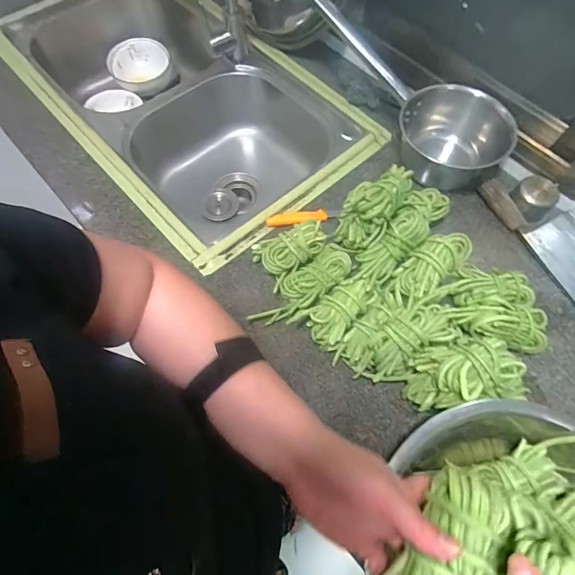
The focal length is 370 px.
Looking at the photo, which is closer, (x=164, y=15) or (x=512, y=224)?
(x=512, y=224)

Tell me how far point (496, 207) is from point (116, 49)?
920 millimetres

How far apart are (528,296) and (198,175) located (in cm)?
70.7

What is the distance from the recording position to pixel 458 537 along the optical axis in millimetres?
250

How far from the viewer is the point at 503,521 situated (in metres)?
0.259

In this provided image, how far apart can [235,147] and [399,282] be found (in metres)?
0.540

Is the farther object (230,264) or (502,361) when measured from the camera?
(230,264)

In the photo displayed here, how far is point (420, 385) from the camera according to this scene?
0.459m

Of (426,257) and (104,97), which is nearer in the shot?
(426,257)

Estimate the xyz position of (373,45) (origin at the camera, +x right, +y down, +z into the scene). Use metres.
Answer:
(0.167, -0.471, 0.721)

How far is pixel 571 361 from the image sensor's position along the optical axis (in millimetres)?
514

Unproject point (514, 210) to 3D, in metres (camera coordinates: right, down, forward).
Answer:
(0.360, -0.122, 0.587)

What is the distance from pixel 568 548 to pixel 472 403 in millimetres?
180

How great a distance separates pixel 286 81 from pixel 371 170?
266 millimetres

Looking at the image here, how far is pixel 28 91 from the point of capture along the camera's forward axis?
69.0cm

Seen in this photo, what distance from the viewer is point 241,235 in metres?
0.577

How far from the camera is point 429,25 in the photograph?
666 mm

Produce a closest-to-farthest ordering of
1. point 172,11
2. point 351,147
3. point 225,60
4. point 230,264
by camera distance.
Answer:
point 230,264 → point 351,147 → point 225,60 → point 172,11

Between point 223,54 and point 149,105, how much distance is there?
0.598 ft

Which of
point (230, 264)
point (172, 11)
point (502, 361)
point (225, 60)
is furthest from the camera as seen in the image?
point (172, 11)

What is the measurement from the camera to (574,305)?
21.66 inches

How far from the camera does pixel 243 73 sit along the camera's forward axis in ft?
2.441

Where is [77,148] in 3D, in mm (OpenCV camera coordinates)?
(-360, -239, 636)
